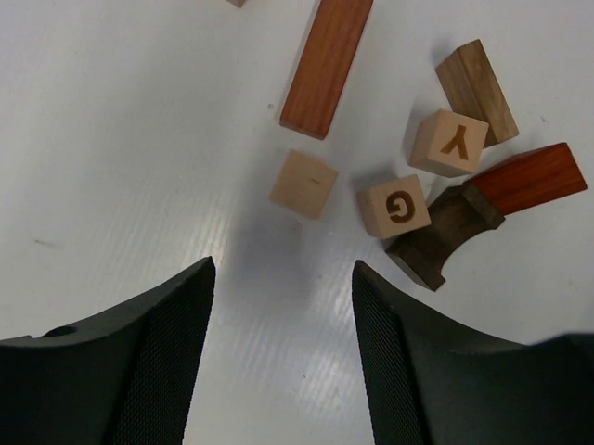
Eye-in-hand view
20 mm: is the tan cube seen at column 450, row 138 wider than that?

Yep

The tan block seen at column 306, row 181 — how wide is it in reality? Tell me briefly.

roughly 29 mm

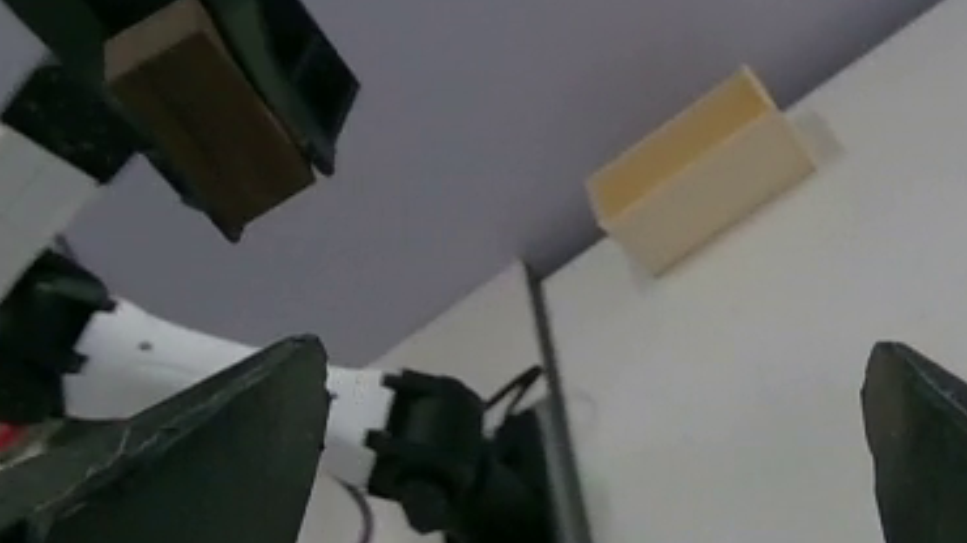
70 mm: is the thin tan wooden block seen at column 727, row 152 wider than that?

Yep

